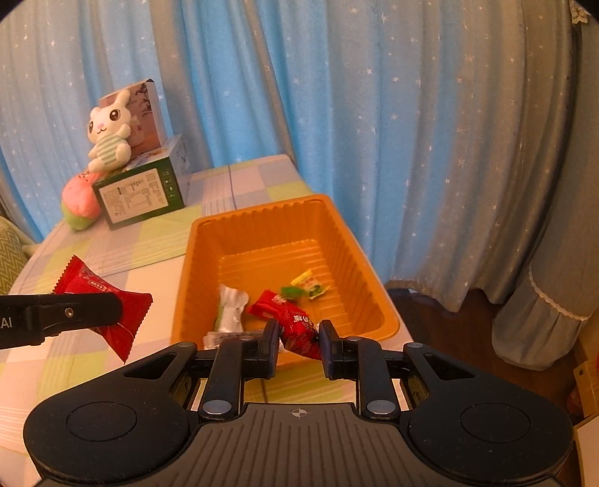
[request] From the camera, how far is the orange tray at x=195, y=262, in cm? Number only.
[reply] 35.8
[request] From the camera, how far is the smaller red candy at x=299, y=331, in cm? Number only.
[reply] 13.3
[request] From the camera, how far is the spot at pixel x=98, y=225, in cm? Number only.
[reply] 60.7
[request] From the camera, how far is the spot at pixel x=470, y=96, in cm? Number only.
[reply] 66.6
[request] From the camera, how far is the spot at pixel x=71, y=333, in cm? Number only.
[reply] 34.1
